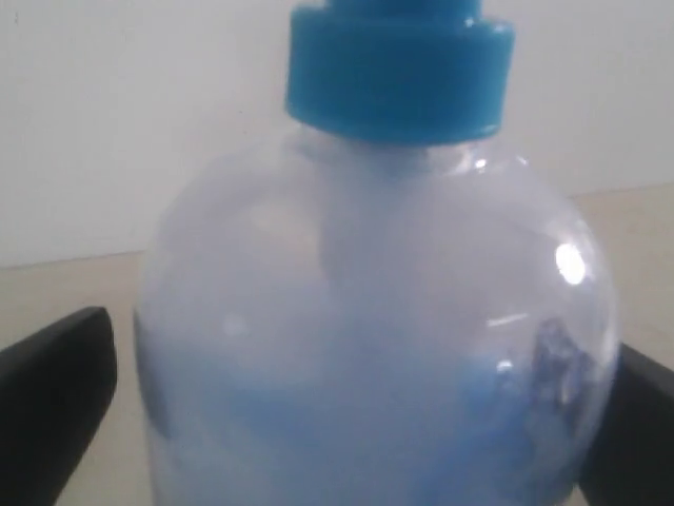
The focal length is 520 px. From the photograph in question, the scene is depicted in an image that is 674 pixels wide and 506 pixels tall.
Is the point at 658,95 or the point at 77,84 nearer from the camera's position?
the point at 77,84

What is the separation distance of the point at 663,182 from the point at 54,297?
63.4cm

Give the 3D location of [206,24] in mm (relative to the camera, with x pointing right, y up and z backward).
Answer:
(-84, 134, -343)

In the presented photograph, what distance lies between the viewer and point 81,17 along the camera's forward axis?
1.036ft

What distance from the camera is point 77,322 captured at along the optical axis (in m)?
0.104

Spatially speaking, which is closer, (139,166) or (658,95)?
(139,166)

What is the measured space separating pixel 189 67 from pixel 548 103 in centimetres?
32.9

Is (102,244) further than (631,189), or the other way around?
(631,189)

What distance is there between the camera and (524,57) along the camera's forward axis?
454 mm

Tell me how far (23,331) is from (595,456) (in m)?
0.353

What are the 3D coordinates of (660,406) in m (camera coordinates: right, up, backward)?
(0.050, -0.027, -0.080)

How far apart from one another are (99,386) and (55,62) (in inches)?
10.98

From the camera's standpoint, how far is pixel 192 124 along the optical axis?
0.374m

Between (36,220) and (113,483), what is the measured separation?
206mm

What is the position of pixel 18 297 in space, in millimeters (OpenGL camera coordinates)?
(-226, -49, -374)

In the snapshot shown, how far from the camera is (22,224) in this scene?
37.0 centimetres

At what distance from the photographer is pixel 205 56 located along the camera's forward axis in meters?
0.352

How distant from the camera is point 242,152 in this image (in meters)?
0.396

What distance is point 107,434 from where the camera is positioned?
0.273 m

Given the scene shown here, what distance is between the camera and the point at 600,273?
0.402 m
